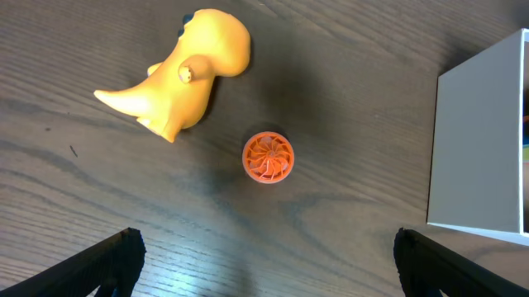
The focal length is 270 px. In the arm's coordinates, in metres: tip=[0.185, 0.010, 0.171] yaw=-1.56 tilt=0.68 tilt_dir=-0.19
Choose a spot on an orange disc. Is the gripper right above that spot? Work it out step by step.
Orange disc: pixel (269, 152)
Spot straight below the gripper: (237, 217)
Error right in the picture ≈ 0.027 m
Error up in the picture ≈ 0.063 m
Picture right, in the arm's axes = (cos(yaw), sin(yaw)) = (cos(-1.56), sin(-1.56)) = (0.011, -1.000)
Picture up, in the arm's axes = (-sin(yaw), cos(yaw)) = (1.000, 0.011)
Move = error right × picture right + error up × picture up = 0.027 × (0.011, -1.000) + 0.063 × (1.000, 0.011) = (0.063, -0.026) m
Goal = tip + move = (0.185, 0.010) + (0.063, -0.026) = (0.248, -0.016) m
Length of the move = √(0.063² + (-0.026)²) = 0.068 m
Lined up (within 0.02 m)? 0.068 ≥ 0.02, so no
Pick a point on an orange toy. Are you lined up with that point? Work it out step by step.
Orange toy: pixel (166, 100)
Spot straight below the gripper: (237, 217)
Error right in the picture ≈ -0.066 m
Error up in the picture ≈ 0.099 m
Picture right, in the arm's axes = (cos(yaw), sin(yaw)) = (cos(-1.56), sin(-1.56)) = (0.011, -1.000)
Picture up, in the arm's axes = (-sin(yaw), cos(yaw)) = (1.000, 0.011)
Move = error right × picture right + error up × picture up = -0.066 × (0.011, -1.000) + 0.099 × (1.000, 0.011) = (0.098, 0.067) m
Goal = tip + move = (0.185, 0.010) + (0.098, 0.067) = (0.283, 0.077) m
Length of the move = √(0.098² + 0.067²) = 0.119 m
Lined up (within 0.02 m)? 0.119 ≥ 0.02, so no
